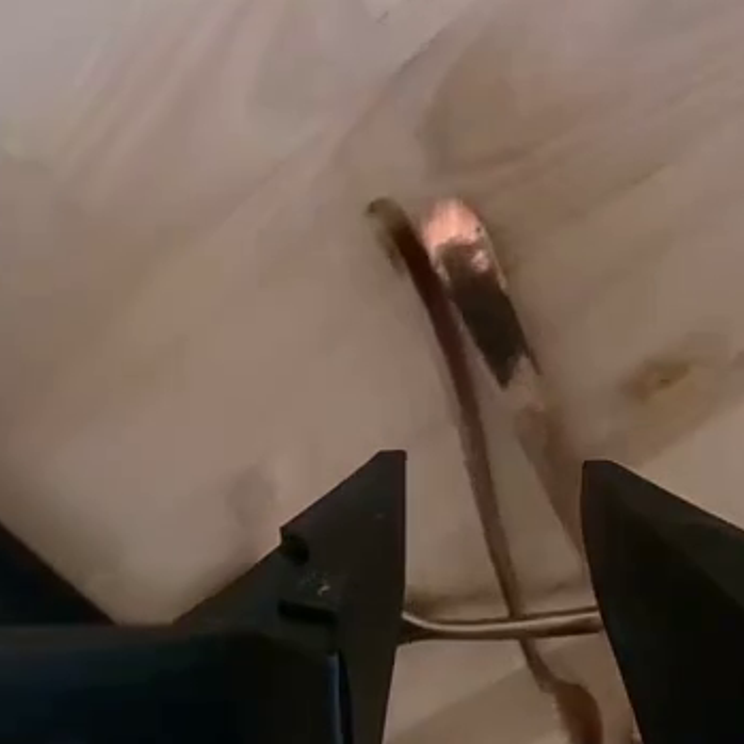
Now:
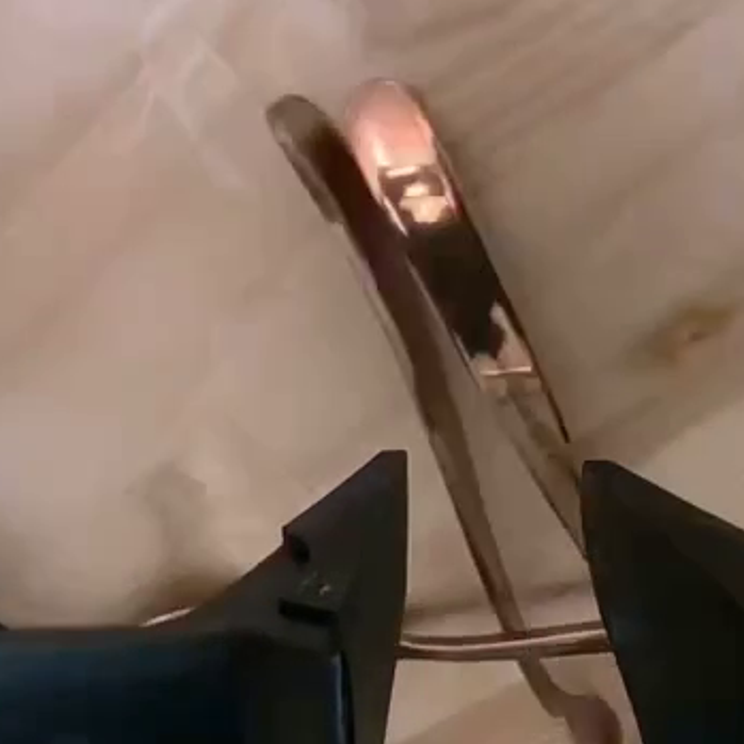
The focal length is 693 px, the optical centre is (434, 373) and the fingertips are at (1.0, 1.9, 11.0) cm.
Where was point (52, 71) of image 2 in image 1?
[213, 172]
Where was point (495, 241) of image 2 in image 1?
[520, 306]
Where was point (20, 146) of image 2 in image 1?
[179, 222]
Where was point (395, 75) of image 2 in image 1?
[455, 193]
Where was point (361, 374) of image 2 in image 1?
[410, 400]
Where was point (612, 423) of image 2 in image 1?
[599, 447]
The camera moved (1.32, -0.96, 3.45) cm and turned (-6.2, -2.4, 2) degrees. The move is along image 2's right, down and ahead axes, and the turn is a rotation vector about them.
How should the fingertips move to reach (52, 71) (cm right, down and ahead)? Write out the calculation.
Same point in image 1: (213, 172)
Lens distortion: small
Without the rotation = (213, 172) rotated by (6.2, 2.4, -2) degrees = (229, 99)
Shift in x = 229 − 52 = 177 px
Pixels from centre = 229 − 434 = -205 px
Depth = (focal length × move right − pixels from centre × move ahead) / shift = (693 × 1.32 − (-205) × 3.45) / 177 = (914.76 − (-707.25)) / 177 = 1622.01 / 177 = 9.2 cm
Right of the camera = (x − centre x) × depth / focal length = (52 − 434) × 9.2 / 693 = -5.1 cm
Down from the camera = (y − centre y) × depth / focal length = (71 − 373) × 9.2 / 693 = -4.0 cm
From the fingertips = (right, down, depth) − fingertips = (-5.1, -4.0, 9.2) − (1.0, 1.9, 11.0) = (-6.1, -5.9, -1.8) cm
Is that point where the fingertips would close? no
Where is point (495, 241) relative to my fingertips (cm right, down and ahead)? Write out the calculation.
Same point in image 1: (520, 306)
Lens distortion: small
Without the rotation = (520, 306) rotated by (6.2, 2.4, -2) degrees = (548, 225)
Shift in x = 548 − 495 = 53 px
Pixels from centre = 548 − 434 = 114 px
Depth = (focal length × move right − pixels from centre × move ahead) / shift = (693 × 1.32 − 114 × 3.45) / 53 = (914.76 − 393.3) / 53 = 521.46 / 53 = 9.8 cm
Right of the camera = (x − centre x) × depth / focal length = (495 − 434) × 9.8 / 693 = 0.9 cm
Down from the camera = (y − centre y) × depth / focal length = (241 − 373) × 9.8 / 693 = -1.9 cm
From the fingertips = (right, down, depth) − fingertips = (0.9, -1.9, 9.8) − (1.0, 1.9, 11.0) = (-0.1, -3.8, -1.2) cm
Is that point where the fingertips would close? no
